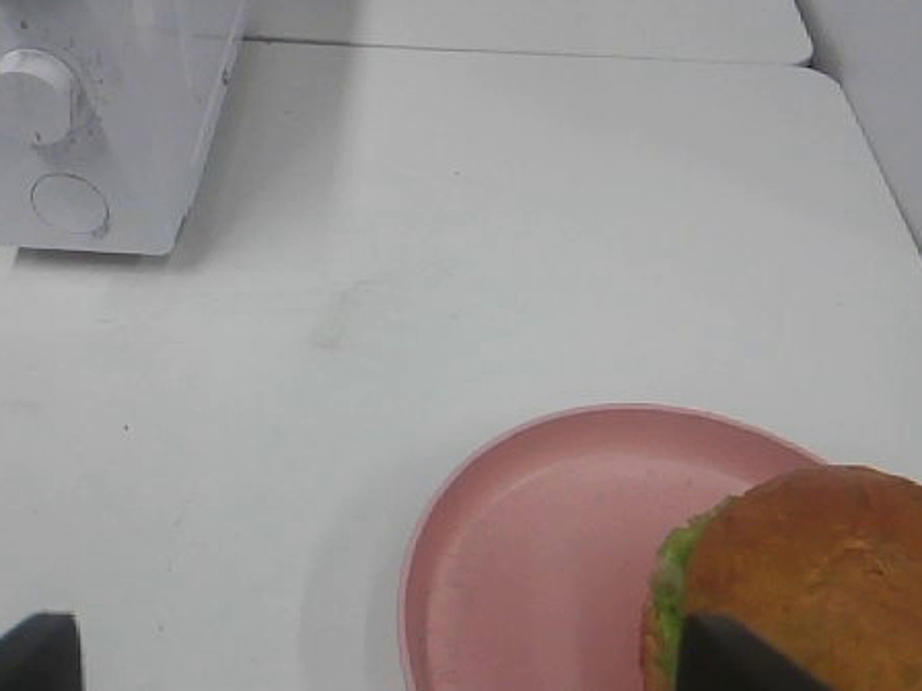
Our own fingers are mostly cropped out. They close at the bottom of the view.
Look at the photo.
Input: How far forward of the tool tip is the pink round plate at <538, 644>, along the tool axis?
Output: In the gripper's forward direction, the gap from the tips to the pink round plate at <538, 644> measures 23.0 centimetres.
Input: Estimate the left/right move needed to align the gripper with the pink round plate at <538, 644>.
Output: Compared with the fingertips, the pink round plate at <538, 644> sits off to the side by 6.3 centimetres right.
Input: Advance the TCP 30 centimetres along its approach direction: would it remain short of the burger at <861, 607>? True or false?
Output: false
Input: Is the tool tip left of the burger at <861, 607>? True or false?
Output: true
